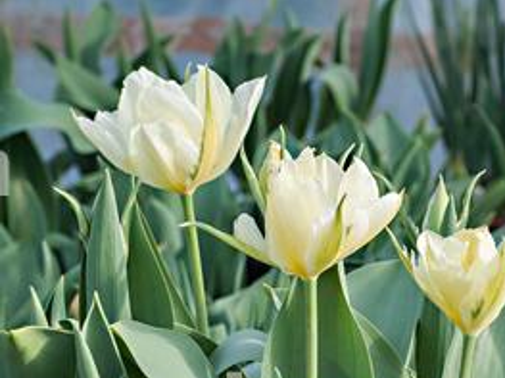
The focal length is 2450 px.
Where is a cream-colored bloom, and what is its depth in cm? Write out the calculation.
Pixel: (175, 127)
Endpoints: (93, 142), (254, 112)
Apparent size = √((254 - 93)² + (142 - 112)²) = 164 px
Real size ≈ 9.2 cm
Depth = focal length × real size / apparent size = 2450 × 9.2 / 164 = 137.4 cm
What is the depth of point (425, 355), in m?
1.528
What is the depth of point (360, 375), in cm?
140.8
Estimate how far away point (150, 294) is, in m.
1.494
